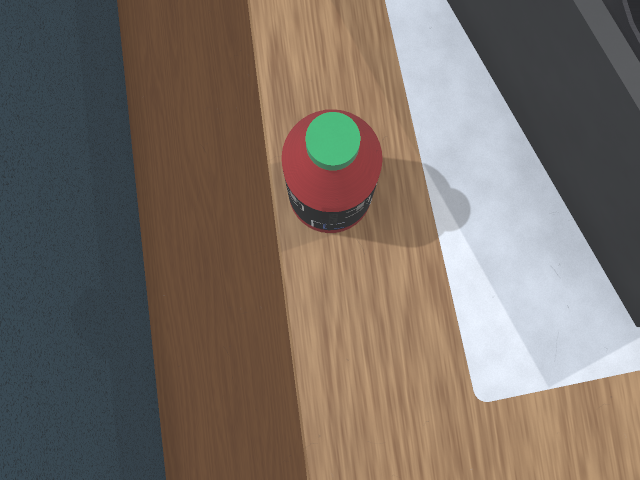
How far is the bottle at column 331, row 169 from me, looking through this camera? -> 17.9 inches
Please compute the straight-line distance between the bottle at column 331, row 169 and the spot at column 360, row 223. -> 5.6 inches
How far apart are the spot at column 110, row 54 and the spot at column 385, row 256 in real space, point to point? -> 33.2 inches
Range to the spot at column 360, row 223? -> 23.4 inches
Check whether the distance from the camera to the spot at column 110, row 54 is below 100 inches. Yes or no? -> yes
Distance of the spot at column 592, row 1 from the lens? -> 17.2 inches
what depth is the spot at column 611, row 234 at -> 21.4 inches
